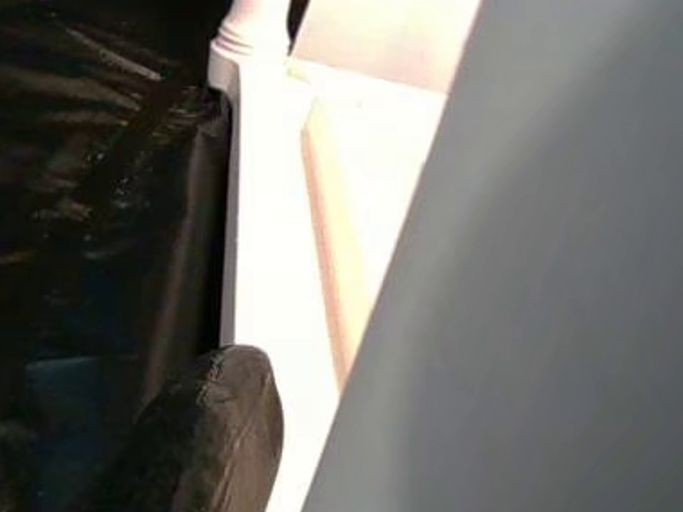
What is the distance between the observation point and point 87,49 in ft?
1.651

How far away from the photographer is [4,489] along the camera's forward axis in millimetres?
206

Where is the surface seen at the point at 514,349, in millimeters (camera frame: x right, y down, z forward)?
(13, 7, 54)

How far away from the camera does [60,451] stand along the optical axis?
0.224 m

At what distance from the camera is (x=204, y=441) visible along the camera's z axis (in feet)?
0.242

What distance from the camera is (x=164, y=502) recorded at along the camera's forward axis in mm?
65

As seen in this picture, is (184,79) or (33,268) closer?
(33,268)

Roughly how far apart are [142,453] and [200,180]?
35.4 cm

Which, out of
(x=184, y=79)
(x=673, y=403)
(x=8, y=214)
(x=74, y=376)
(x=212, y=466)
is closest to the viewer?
(x=673, y=403)

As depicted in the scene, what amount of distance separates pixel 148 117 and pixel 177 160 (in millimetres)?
52

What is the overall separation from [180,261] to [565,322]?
0.301 metres

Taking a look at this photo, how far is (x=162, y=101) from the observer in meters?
0.489

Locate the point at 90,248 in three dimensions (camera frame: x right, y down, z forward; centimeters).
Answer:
(-10.8, -0.3, 31.8)

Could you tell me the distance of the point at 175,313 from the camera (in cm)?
30.6

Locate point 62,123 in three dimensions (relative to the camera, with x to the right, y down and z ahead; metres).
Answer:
(-0.151, -0.072, 0.401)

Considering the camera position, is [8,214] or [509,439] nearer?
[509,439]

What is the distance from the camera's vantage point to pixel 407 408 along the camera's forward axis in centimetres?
6.2

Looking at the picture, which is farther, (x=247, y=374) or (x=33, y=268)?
(x=33, y=268)

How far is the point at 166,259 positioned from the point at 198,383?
25.8cm

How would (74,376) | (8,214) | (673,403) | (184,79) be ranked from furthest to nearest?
(184,79) > (8,214) > (74,376) > (673,403)

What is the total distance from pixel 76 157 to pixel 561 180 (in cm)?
36.1

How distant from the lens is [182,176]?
40.9cm

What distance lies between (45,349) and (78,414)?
1.23 inches
